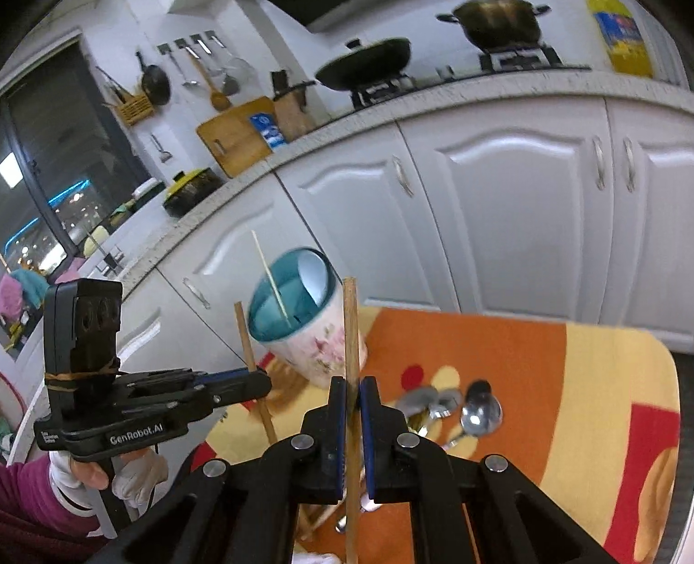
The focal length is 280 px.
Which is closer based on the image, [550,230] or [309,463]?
[309,463]

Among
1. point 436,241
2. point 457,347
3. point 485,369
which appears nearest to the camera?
point 485,369

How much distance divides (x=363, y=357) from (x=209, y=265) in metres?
0.545

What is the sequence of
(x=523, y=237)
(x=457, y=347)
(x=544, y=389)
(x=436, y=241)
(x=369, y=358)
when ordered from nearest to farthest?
(x=544, y=389) < (x=457, y=347) < (x=369, y=358) < (x=523, y=237) < (x=436, y=241)

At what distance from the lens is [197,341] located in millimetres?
676

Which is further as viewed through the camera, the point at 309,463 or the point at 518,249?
the point at 518,249

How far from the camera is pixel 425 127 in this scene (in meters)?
0.518

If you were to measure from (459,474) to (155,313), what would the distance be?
0.736 meters

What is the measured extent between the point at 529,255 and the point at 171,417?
2.346 feet

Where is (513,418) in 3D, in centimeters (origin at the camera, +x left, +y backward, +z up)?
(-15.8, -20.9, -12.3)

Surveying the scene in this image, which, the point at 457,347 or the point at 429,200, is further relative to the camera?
the point at 429,200

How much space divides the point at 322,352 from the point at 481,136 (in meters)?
0.502

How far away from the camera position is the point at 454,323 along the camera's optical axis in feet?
1.107

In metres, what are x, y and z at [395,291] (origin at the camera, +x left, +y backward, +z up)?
(-0.167, -0.960, -0.031)

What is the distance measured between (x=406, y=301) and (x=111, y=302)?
89.9 centimetres

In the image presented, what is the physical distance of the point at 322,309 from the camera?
0.281m

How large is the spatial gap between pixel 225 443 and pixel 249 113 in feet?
3.967

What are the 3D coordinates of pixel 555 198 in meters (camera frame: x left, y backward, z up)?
(-0.424, -0.450, 0.187)

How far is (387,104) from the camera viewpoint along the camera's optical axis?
1.638 feet

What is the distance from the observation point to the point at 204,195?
3.184 ft

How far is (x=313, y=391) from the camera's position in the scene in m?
0.354

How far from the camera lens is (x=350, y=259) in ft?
3.192

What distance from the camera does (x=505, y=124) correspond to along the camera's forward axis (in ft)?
1.367
